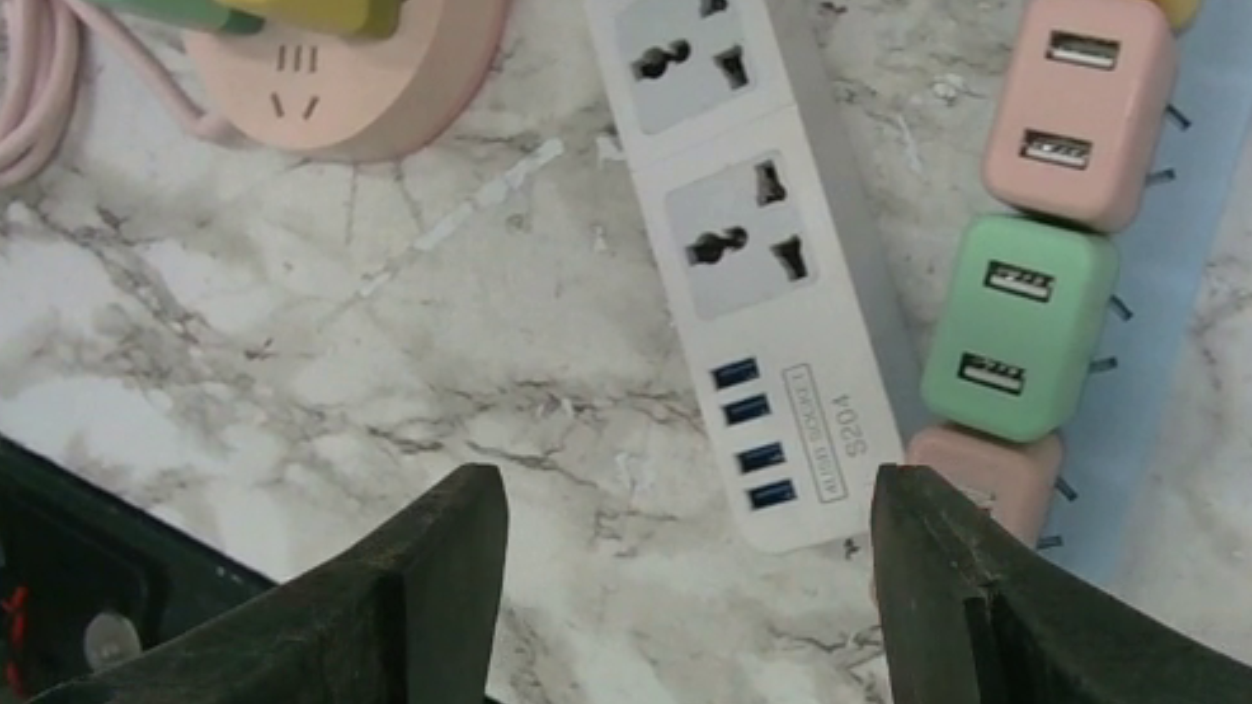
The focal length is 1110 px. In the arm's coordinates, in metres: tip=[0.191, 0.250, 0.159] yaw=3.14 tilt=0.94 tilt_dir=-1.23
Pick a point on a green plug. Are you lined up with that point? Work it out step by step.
Green plug: at (1017, 326)
Going straight down, the gripper lands at: (929, 421)
Offset right in the image ≈ 0.030 m
Offset up in the image ≈ 0.022 m
Image right, in the arm's axes = (cos(yaw), sin(yaw)) = (cos(3.14), sin(3.14)) = (-1.000, 0.002)
Image up, in the arm's axes = (-sin(yaw), cos(yaw)) = (-0.002, -1.000)
Move = offset right * image right + offset up * image up = 0.030 * (-1.000, 0.002) + 0.022 * (-0.002, -1.000) = (-0.030, -0.022) m
Target = tip + move = (0.191, 0.250) + (-0.030, -0.022) = (0.161, 0.228) m
Distance to move = sqrt((-0.030)^2 + (-0.022)^2) = 0.037 m
Lined up (within 0.02 m)? 0.037 >= 0.02, so no
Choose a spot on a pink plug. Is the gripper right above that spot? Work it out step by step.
Pink plug: at (1075, 105)
Going straight down, the gripper lands at: (929, 421)
Offset right in the image ≈ 0.041 m
Offset up in the image ≈ 0.062 m
Image right, in the arm's axes = (cos(yaw), sin(yaw)) = (cos(3.14), sin(3.14)) = (-1.000, 0.002)
Image up, in the arm's axes = (-sin(yaw), cos(yaw)) = (-0.002, -1.000)
Move = offset right * image right + offset up * image up = 0.041 * (-1.000, 0.002) + 0.062 * (-0.002, -1.000) = (-0.041, -0.062) m
Target = tip + move = (0.191, 0.250) + (-0.041, -0.062) = (0.150, 0.188) m
Distance to move = sqrt((-0.041)^2 + (-0.062)^2) = 0.074 m
Lined up (within 0.02 m)? 0.074 >= 0.02, so no
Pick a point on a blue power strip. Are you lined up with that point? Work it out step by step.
Blue power strip: at (1212, 166)
Going straight down, the gripper lands at: (929, 421)
Offset right in the image ≈ 0.063 m
Offset up in the image ≈ 0.056 m
Image right, in the arm's axes = (cos(yaw), sin(yaw)) = (cos(3.14), sin(3.14)) = (-1.000, 0.002)
Image up, in the arm's axes = (-sin(yaw), cos(yaw)) = (-0.002, -1.000)
Move = offset right * image right + offset up * image up = 0.063 * (-1.000, 0.002) + 0.056 * (-0.002, -1.000) = (-0.063, -0.056) m
Target = tip + move = (0.191, 0.250) + (-0.063, -0.056) = (0.128, 0.194) m
Distance to move = sqrt((-0.063)^2 + (-0.056)^2) = 0.084 m
Lined up (within 0.02 m)? 0.084 >= 0.02, so no
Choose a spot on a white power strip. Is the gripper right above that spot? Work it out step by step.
White power strip: at (750, 217)
Going straight down, the gripper lands at: (929, 421)
Offset right in the image ≈ -0.041 m
Offset up in the image ≈ 0.050 m
Image right, in the arm's axes = (cos(yaw), sin(yaw)) = (cos(3.14), sin(3.14)) = (-1.000, 0.002)
Image up, in the arm's axes = (-sin(yaw), cos(yaw)) = (-0.002, -1.000)
Move = offset right * image right + offset up * image up = -0.041 * (-1.000, 0.002) + 0.050 * (-0.002, -1.000) = (0.041, -0.050) m
Target = tip + move = (0.191, 0.250) + (0.041, -0.050) = (0.232, 0.200) m
Distance to move = sqrt(0.041^2 + (-0.050)^2) = 0.065 m
Lined up (within 0.02 m)? 0.065 >= 0.02, so no
